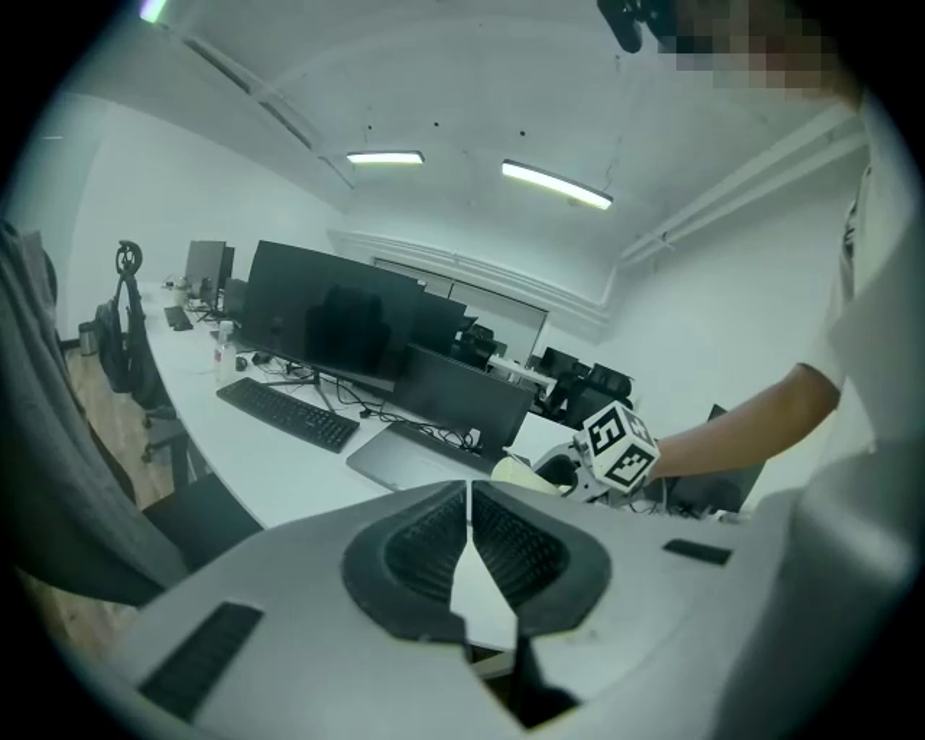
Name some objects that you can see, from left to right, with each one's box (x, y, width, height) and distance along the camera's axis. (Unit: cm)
black keyboard: [217, 379, 141, 73], 52.1 cm
black curved monitor: [241, 241, 181, 149], 61.5 cm
silver laptop: [347, 423, 150, 68], 54.1 cm
black office chair: [451, 335, 46, 36], 299.5 cm
fluorescent ceiling light: [502, 160, 111, 50], 175.9 cm
black office chair: [541, 361, 47, 60], 279.6 cm
black office chair: [561, 377, 71, 54], 142.3 cm

